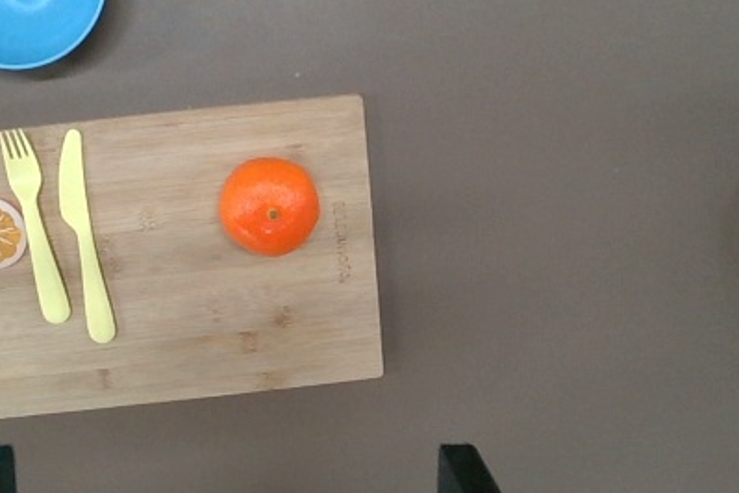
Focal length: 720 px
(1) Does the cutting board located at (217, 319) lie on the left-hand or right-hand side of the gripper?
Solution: left
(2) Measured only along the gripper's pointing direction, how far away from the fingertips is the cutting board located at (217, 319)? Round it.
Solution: 17 in
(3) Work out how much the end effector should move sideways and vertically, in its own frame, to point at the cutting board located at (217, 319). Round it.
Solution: left 1 in / down 3 in
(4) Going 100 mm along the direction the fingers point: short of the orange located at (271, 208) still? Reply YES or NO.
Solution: YES
